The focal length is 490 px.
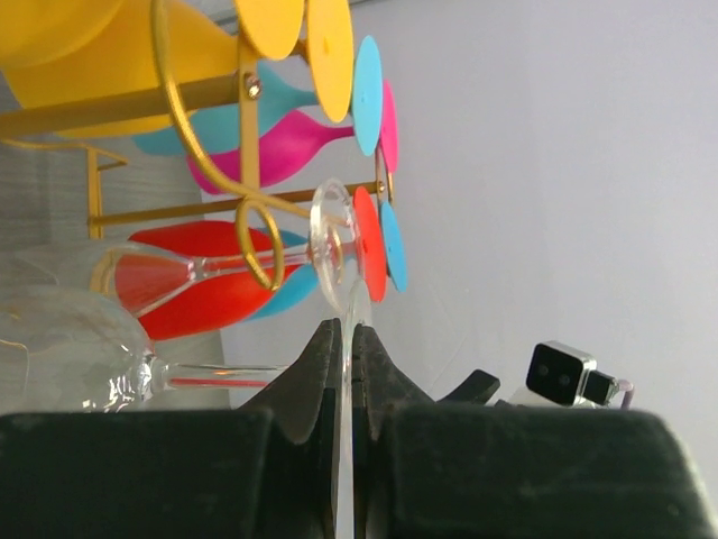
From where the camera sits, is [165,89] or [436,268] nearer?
[165,89]

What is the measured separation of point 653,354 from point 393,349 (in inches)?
14.00

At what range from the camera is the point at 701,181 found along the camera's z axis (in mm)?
626

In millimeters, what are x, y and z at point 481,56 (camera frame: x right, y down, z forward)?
(168, -292, 667)

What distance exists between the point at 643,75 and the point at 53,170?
28.01 inches

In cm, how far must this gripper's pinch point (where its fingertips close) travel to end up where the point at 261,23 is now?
11.1

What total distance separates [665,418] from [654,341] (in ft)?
0.35

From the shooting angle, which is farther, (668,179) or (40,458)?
(668,179)

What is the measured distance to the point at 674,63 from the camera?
0.62 meters

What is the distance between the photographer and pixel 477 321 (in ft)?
2.29

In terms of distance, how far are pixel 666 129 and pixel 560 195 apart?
0.15 meters

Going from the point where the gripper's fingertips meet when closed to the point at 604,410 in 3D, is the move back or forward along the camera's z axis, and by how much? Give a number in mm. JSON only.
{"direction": "back", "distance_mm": 114}

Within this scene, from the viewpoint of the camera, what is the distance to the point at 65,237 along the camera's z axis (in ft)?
1.59

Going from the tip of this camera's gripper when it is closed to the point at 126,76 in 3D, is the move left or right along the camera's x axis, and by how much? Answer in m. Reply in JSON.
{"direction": "left", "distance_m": 0.095}

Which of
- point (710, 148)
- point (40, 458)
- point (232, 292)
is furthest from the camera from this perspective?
point (710, 148)

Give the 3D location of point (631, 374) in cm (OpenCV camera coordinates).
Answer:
(37.3, 14.4, 66.5)

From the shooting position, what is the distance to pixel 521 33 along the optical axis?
2.149 feet

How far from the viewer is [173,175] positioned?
68.3 cm

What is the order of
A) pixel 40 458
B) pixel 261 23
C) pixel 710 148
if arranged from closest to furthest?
pixel 40 458 < pixel 261 23 < pixel 710 148

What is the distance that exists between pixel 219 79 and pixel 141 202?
1.622ft

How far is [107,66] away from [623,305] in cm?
66.6

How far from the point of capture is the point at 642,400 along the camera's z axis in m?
0.67

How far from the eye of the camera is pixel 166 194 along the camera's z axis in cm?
66.3

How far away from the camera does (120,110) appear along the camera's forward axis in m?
0.18

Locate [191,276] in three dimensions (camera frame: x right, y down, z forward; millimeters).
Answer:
(-91, 4, 260)

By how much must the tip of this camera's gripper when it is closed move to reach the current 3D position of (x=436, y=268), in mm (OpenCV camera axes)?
(118, -19, 554)

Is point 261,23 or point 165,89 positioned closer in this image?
point 165,89
